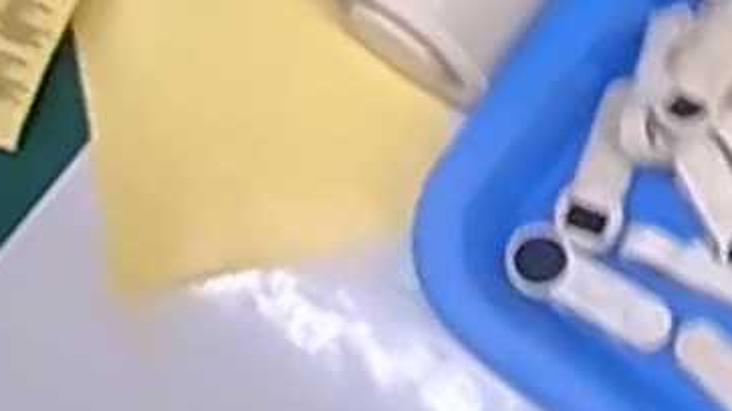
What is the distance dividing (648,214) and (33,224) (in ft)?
0.589

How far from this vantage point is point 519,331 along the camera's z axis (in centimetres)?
38.3

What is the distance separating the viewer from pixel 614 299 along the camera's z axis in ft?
1.248

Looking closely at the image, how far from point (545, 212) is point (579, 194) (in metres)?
0.013

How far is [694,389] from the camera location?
38.0cm

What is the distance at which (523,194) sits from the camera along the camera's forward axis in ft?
1.279

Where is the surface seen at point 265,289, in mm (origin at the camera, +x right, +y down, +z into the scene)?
(-29, 24, 413)

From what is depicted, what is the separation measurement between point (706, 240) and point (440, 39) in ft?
0.309

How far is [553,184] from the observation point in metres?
0.394

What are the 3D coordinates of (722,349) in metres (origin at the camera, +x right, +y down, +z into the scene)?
(0.100, 0.041, 0.379)

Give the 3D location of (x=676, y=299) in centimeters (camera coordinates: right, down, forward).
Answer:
(8.7, 2.7, 38.1)

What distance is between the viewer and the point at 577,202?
1.307 feet

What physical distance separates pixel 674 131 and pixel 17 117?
0.192 m

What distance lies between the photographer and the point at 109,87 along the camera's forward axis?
455 millimetres

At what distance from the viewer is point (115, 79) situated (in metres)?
0.454

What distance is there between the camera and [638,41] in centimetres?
39.4
